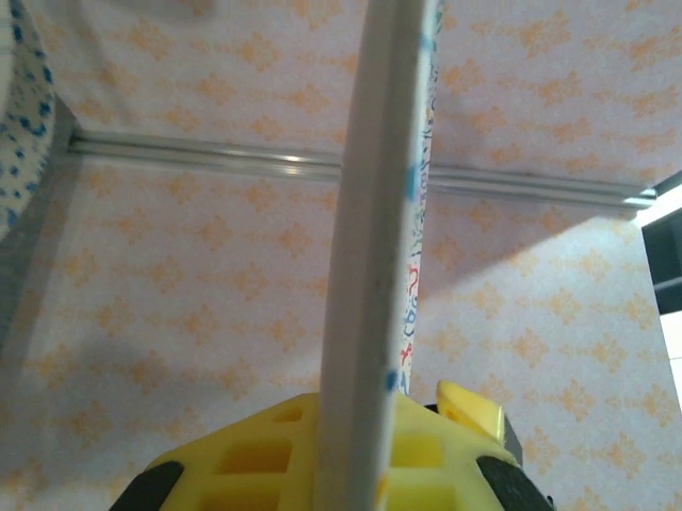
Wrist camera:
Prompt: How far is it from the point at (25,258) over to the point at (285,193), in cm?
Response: The real-world distance between the point at (25,258) and the point at (285,193) is approximately 36.3 cm.

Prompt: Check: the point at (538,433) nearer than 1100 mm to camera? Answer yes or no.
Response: Yes.

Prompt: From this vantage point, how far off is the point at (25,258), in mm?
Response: In this image, the depth of the point at (25,258) is roughly 533 mm.

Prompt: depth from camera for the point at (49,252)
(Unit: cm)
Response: The distance between the lens and the point at (49,252) is 61.1 cm.

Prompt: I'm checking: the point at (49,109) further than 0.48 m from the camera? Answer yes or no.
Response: No.

